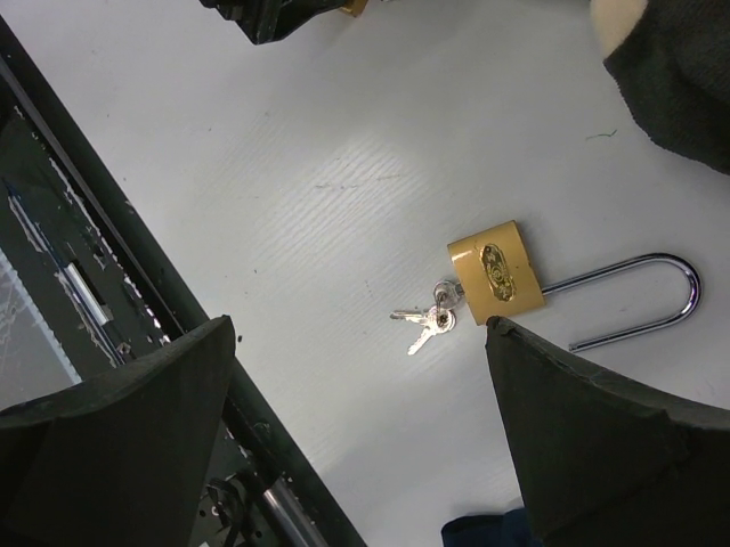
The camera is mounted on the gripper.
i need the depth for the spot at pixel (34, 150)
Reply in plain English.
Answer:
It's about 42.9 centimetres away.
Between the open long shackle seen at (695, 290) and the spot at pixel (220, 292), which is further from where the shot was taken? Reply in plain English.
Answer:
It's the spot at pixel (220, 292).
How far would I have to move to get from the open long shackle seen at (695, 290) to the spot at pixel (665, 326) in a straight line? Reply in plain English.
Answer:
approx 2.6 centimetres
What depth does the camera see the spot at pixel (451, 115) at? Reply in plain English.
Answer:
Estimated at 29.5 centimetres.
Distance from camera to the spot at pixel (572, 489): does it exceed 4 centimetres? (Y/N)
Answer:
Y
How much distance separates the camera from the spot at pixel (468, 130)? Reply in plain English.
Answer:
Maybe 29.2 centimetres.
